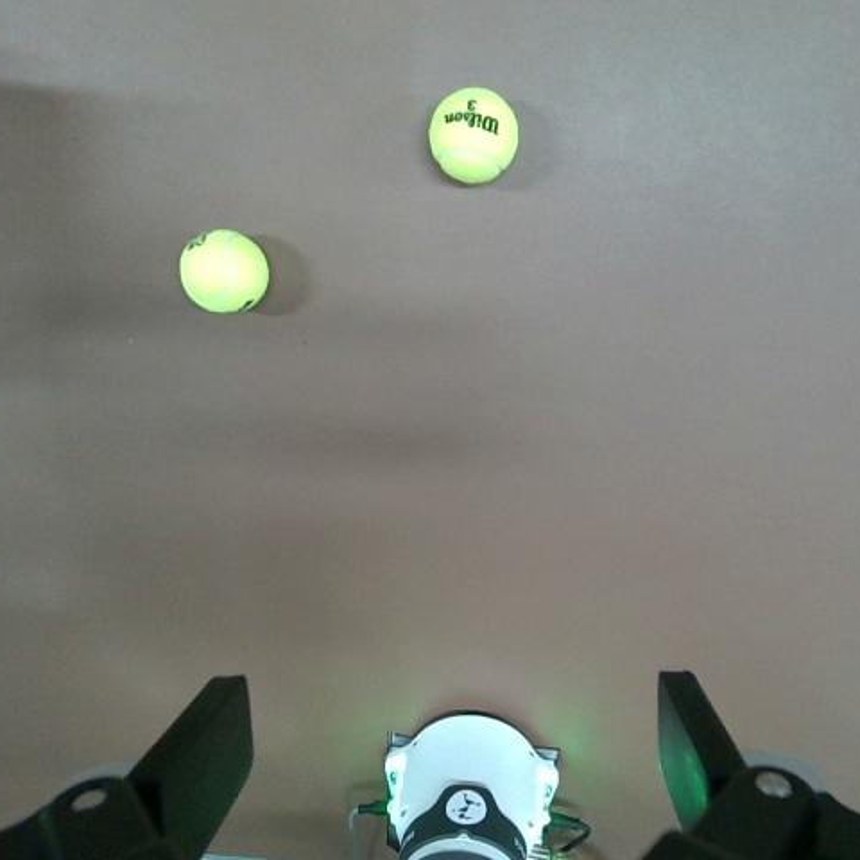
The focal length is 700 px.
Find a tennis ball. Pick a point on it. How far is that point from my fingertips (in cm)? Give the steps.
Where the fingertips would meet: at (454, 685), depth ≈ 16.4 cm
Tennis ball: at (473, 135), depth ≈ 50.8 cm
Forward = object depth − fingertip depth = 50.8 − 16.4 = 34.4 cm
Right of the fingertips ≈ -0.9 cm
Down from the fingertips ≈ -27.8 cm
Distance = √(forward² + right² + down²) = √(34.4² + (-0.9)² + (-27.8)²) = 44.2 cm
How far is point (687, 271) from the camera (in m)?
0.59
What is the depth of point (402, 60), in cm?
54.6
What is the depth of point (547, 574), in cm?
68.3
